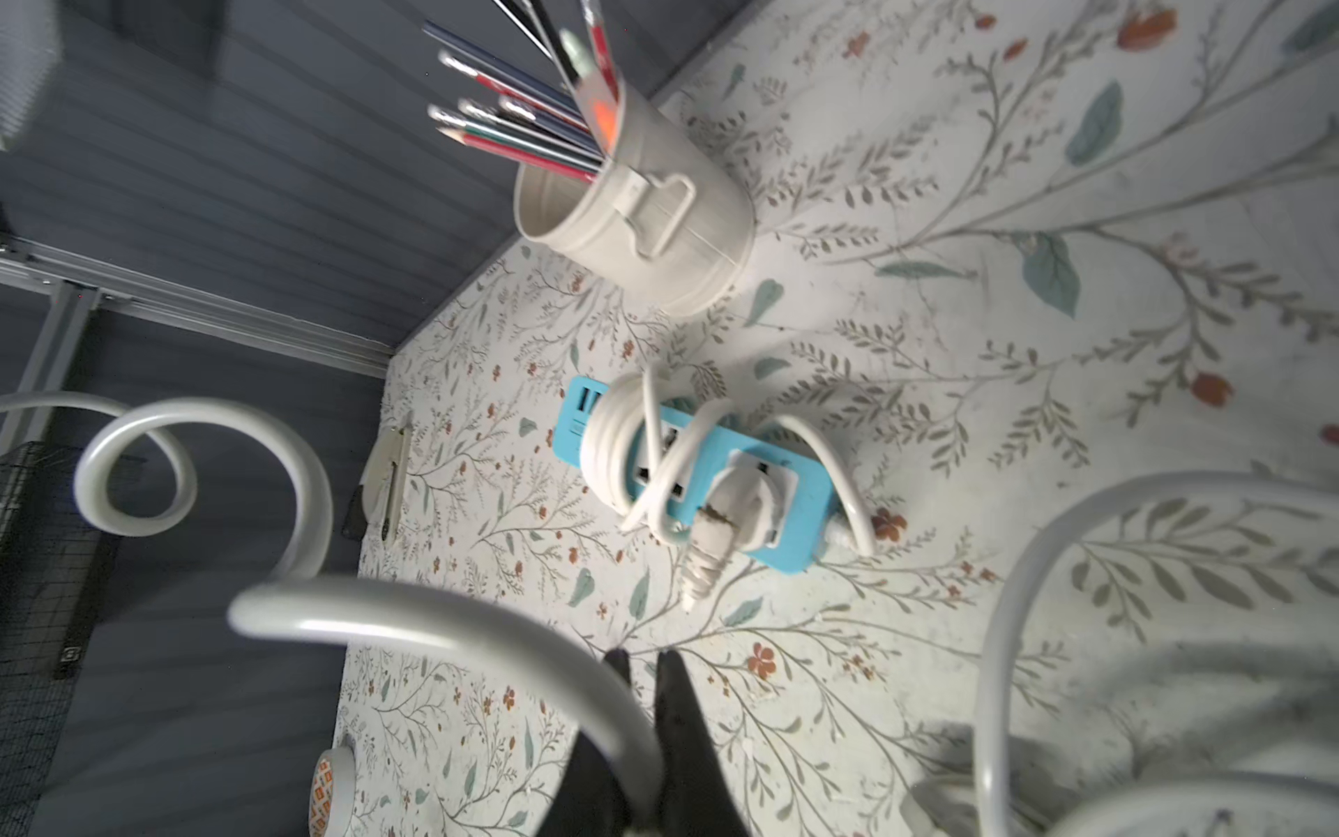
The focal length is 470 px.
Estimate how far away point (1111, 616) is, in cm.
15.3
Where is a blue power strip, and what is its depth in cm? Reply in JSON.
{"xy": [802, 478], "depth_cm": 20.5}
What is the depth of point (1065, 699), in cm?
15.7
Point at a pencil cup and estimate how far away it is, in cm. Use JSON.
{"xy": [657, 224], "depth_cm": 24.3}
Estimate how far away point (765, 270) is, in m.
0.279
